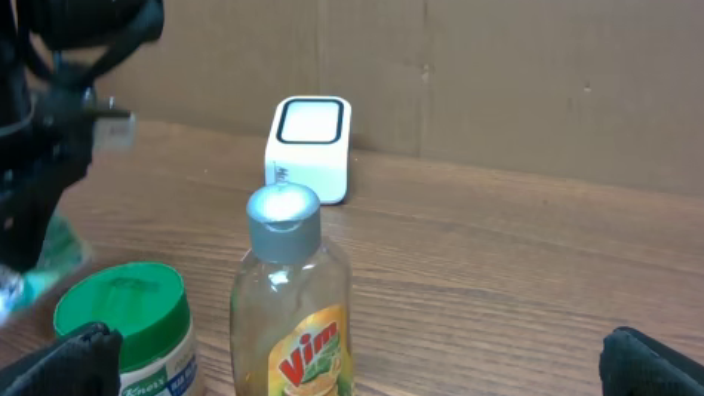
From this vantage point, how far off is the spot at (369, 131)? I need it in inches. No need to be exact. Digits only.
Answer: 26
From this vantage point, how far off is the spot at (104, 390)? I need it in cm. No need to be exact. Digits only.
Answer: 9
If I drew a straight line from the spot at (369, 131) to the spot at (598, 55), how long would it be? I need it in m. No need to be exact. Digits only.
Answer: 0.30
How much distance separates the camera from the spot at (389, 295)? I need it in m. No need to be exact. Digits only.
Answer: 0.40
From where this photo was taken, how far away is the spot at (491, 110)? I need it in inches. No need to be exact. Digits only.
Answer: 23
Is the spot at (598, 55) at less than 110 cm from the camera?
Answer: Yes.
